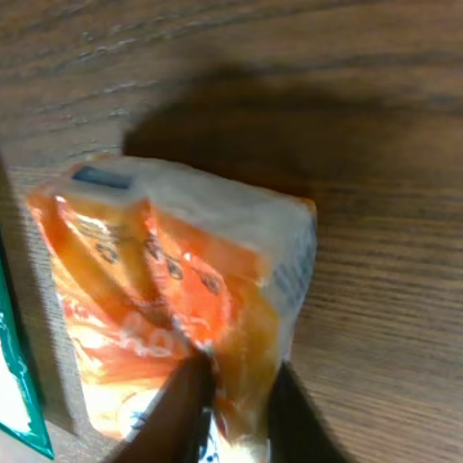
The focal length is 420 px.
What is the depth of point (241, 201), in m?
0.076
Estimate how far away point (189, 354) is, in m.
0.082
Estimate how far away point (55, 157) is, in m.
0.107
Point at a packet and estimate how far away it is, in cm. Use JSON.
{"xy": [183, 246], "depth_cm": 7.1}
